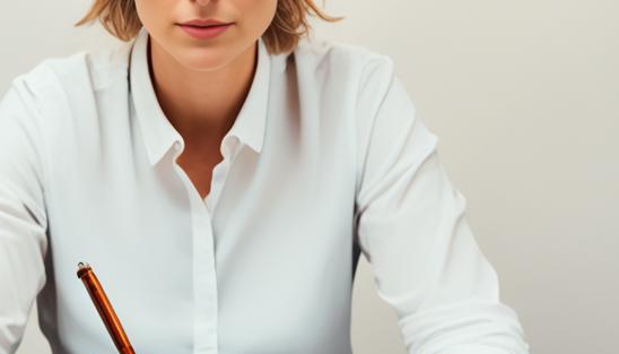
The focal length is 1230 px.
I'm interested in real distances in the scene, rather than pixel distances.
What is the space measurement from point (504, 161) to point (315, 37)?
332mm

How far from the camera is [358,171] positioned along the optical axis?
4.59ft

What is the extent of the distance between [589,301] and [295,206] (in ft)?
2.11

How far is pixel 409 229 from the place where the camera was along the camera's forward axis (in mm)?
1343

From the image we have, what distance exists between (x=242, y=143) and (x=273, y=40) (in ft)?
0.50

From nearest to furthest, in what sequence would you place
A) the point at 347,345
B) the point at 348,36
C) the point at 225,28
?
the point at 225,28 → the point at 347,345 → the point at 348,36

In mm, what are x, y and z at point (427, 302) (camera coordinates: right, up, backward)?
(124, -131, -1309)

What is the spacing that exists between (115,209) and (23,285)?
0.44 ft

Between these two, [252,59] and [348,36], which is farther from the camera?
[348,36]

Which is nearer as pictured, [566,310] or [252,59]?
[252,59]

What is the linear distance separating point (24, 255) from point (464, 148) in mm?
756

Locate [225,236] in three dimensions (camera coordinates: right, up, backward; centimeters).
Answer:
(-9, -7, -136)

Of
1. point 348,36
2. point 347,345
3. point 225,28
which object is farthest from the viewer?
point 348,36

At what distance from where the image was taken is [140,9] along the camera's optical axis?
1.27m

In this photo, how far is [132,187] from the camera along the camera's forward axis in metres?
1.36

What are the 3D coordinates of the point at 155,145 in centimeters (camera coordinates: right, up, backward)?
(-17, 4, -136)

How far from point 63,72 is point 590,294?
87 centimetres

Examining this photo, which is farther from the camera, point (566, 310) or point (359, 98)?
point (566, 310)

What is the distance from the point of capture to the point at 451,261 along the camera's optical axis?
51.9 inches

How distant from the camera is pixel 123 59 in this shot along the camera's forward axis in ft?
4.71

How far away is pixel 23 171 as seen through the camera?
1.32m

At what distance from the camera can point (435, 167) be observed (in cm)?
139

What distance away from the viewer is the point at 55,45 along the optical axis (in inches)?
70.5
